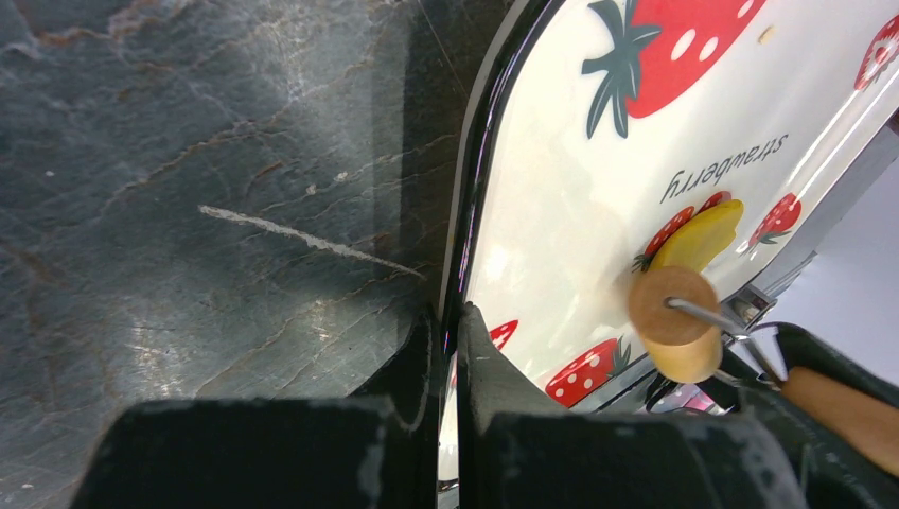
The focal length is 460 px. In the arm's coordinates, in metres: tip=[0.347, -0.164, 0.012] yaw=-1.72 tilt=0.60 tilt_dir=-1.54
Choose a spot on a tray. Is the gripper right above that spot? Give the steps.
Tray: pixel (550, 191)
Going straight down, the gripper lands at: (441, 302)
Gap right in the image ~ 0.041 m
Gap up in the image ~ 0.029 m
Image right, in the arm's axes = (cos(yaw), sin(yaw)) = (cos(-1.72), sin(-1.72)) = (-0.149, -0.989)
Image up, in the arm's axes = (-sin(yaw), cos(yaw)) = (0.989, -0.149)
Move = gap right * image right + gap up * image up = 0.041 * (-0.149, -0.989) + 0.029 * (0.989, -0.149) = (0.023, -0.045) m
Goal = tip + move = (0.347, -0.164) + (0.023, -0.045) = (0.370, -0.209) m
Distance to move = sqrt(0.023**2 + (-0.045)**2) = 0.051 m
Lined up (within 0.02 m)? 0.051 >= 0.02, so no
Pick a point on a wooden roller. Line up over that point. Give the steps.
Wooden roller: pixel (673, 318)
Going straight down, the gripper lands at: (441, 302)
Gap right in the image ~ 0.117 m
Gap up in the image ~ -0.062 m
Image right, in the arm's axes = (cos(yaw), sin(yaw)) = (cos(-1.72), sin(-1.72)) = (-0.149, -0.989)
Image up, in the arm's axes = (-sin(yaw), cos(yaw)) = (0.989, -0.149)
Move = gap right * image right + gap up * image up = 0.117 * (-0.149, -0.989) + (-0.062) * (0.989, -0.149) = (-0.079, -0.106) m
Goal = tip + move = (0.347, -0.164) + (-0.079, -0.106) = (0.268, -0.270) m
Distance to move = sqrt((-0.079)**2 + (-0.106)**2) = 0.132 m
Lined up before moving (within 0.02 m)? 0.132 >= 0.02, so no
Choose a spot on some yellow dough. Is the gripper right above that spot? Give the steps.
Yellow dough: pixel (700, 235)
Going straight down, the gripper lands at: (441, 302)
Gap right in the image ~ 0.164 m
Gap up in the image ~ -0.049 m (measured in the arm's xy plane; from this camera angle, the point appears above the landing spot)
Image right, in the arm's axes = (cos(yaw), sin(yaw)) = (cos(-1.72), sin(-1.72)) = (-0.149, -0.989)
Image up, in the arm's axes = (-sin(yaw), cos(yaw)) = (0.989, -0.149)
Move = gap right * image right + gap up * image up = 0.164 * (-0.149, -0.989) + (-0.049) * (0.989, -0.149) = (-0.073, -0.155) m
Goal = tip + move = (0.347, -0.164) + (-0.073, -0.155) = (0.274, -0.319) m
Distance to move = sqrt((-0.073)**2 + (-0.155)**2) = 0.171 m
Lined up (within 0.02 m)? 0.171 >= 0.02, so no
